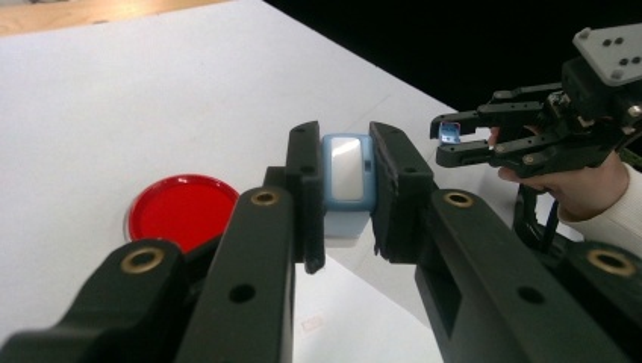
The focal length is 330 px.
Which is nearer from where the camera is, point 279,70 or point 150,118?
point 150,118

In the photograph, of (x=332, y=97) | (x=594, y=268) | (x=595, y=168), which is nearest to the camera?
(x=594, y=268)

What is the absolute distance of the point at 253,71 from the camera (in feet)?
1.282

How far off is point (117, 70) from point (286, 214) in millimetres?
333

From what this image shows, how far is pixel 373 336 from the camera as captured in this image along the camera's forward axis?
0.706ft

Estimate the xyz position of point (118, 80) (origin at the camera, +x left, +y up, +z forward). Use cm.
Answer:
(19.3, 9.6, 31.0)

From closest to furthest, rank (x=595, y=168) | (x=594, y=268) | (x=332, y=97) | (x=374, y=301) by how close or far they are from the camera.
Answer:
(x=594, y=268) < (x=374, y=301) < (x=595, y=168) < (x=332, y=97)

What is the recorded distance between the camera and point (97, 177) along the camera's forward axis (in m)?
0.235

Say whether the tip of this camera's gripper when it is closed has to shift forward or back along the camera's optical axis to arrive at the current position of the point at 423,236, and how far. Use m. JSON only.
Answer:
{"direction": "back", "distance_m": 0.023}

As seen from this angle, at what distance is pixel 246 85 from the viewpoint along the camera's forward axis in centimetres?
36.7

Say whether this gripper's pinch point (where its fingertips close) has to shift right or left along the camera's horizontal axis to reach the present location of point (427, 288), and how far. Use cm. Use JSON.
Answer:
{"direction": "right", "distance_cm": 2.1}

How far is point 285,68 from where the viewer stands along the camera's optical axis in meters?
0.418

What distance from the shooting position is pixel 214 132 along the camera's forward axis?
303 mm

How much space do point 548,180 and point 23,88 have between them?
0.443 m

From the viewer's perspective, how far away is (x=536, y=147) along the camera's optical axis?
0.255 m

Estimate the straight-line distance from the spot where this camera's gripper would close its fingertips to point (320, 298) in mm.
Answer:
143

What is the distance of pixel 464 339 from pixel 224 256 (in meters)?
0.048

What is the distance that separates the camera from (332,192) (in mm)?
99

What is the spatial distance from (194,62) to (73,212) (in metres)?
0.218

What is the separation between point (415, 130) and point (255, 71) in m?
0.208

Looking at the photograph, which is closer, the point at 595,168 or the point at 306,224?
the point at 306,224

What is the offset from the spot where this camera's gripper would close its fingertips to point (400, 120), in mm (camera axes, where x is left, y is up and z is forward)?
(-95, 73, 306)

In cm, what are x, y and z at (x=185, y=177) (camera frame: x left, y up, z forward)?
(9.8, 0.3, 23.8)

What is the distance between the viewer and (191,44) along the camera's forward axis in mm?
390

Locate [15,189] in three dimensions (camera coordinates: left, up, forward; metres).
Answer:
(0.198, -0.005, 0.212)

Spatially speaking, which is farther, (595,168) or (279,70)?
(279,70)

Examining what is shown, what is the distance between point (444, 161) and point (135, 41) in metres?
0.348
